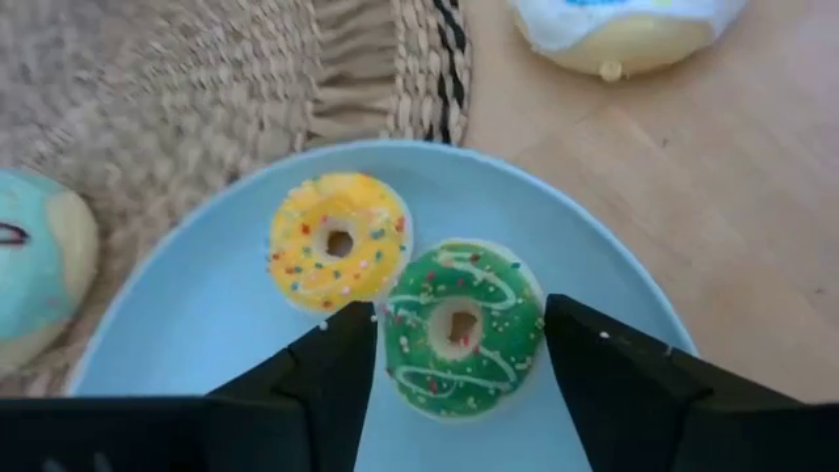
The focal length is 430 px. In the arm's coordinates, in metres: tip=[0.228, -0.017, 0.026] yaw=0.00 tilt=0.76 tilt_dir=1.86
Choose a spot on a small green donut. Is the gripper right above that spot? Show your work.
Small green donut: pixel (458, 325)
Where the gripper would land: (466, 315)
Error right in the picture ~ -0.003 m
Error up in the picture ~ -0.002 m
Picture right, in the arm's axes = (cos(yaw), sin(yaw)) = (cos(0.00), sin(0.00)) = (1.000, 0.000)
Picture up, in the arm's axes = (-sin(yaw), cos(yaw)) = (0.000, 1.000)
Move = error right * picture right + error up * picture up = -0.003 * (1.000, 0.000) + (-0.002) * (0.000, 1.000) = (-0.003, -0.002) m
Target = tip + move = (0.228, -0.017) + (-0.003, -0.002) = (0.225, -0.019) m
Length of the move = sqrt((-0.003)**2 + (-0.002)**2) = 0.004 m
Lined up (within 0.02 m)? 0.004 < 0.02, so yes
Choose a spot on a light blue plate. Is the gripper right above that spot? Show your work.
Light blue plate: pixel (197, 327)
Where the gripper would land: (466, 315)
Error right in the picture ~ -0.094 m
Error up in the picture ~ 0.003 m
Picture right, in the arm's axes = (cos(yaw), sin(yaw)) = (cos(0.00), sin(0.00)) = (1.000, 0.000)
Picture up, in the arm's axes = (-sin(yaw), cos(yaw)) = (0.000, 1.000)
Move = error right * picture right + error up * picture up = -0.094 * (1.000, 0.000) + 0.003 * (0.000, 1.000) = (-0.094, 0.003) m
Target = tip + move = (0.228, -0.017) + (-0.094, 0.003) = (0.134, -0.014) m
Length of the move = sqrt((-0.094)**2 + 0.003**2) = 0.094 m
Lined up (within 0.02 m)? 0.094 >= 0.02, so no
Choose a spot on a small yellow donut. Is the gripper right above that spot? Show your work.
Small yellow donut: pixel (338, 243)
Where the gripper would land: (466, 315)
Error right in the picture ~ -0.039 m
Error up in the picture ~ 0.025 m
Picture right, in the arm's axes = (cos(yaw), sin(yaw)) = (cos(0.00), sin(0.00)) = (1.000, 0.000)
Picture up, in the arm's axes = (-sin(yaw), cos(yaw)) = (0.000, 1.000)
Move = error right * picture right + error up * picture up = -0.039 * (1.000, 0.000) + 0.025 * (0.000, 1.000) = (-0.039, 0.025) m
Target = tip + move = (0.228, -0.017) + (-0.039, 0.025) = (0.189, 0.008) m
Length of the move = sqrt((-0.039)**2 + 0.025**2) = 0.046 m
Lined up (within 0.02 m)? 0.046 >= 0.02, so no
